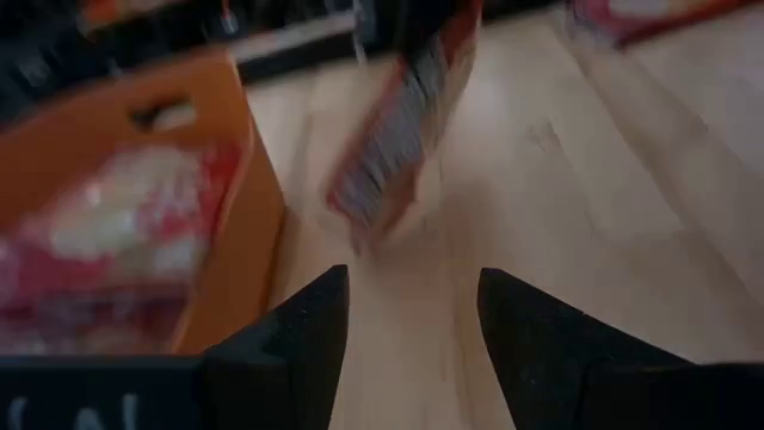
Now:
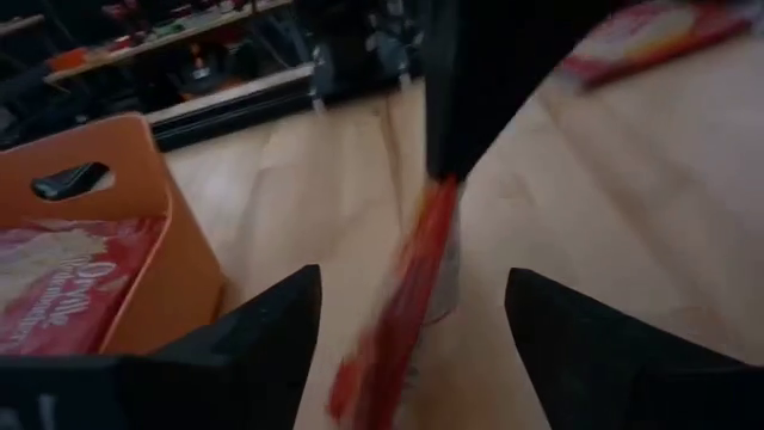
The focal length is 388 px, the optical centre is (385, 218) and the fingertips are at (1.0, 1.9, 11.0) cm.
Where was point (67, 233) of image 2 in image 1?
[167, 158]
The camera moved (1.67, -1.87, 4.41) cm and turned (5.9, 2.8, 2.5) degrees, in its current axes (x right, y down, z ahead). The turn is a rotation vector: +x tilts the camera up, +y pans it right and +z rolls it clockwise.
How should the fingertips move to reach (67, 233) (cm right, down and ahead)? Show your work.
In image 1: (167, 158)
Lens distortion: small
Corrected for the turn = (167, 158) rotated by (-5.9, -2.8, -2.5) degrees = (142, 207)
Parallax in x = 142 - 67 = 75 px
Pixels from centre = 142 - 385 = -243 px
Depth = (focal length * move right - pixels from centre * move ahead) / parallax = (388 * 1.67 - (-243) * 4.41) / 75 = (647.96 - (-1071.63)) / 75 = 1719.59 / 75 = 22.9 cm
Right of the camera ≈ -19.0 cm
Down from the camera ≈ 0.9 cm
Offset = (right, down, depth) - fingertips = (-19.0, 0.9, 22.9) - (1.0, 1.9, 11.0) = (-20.0, -1.0, 11.9) cm
Between the fingers? no
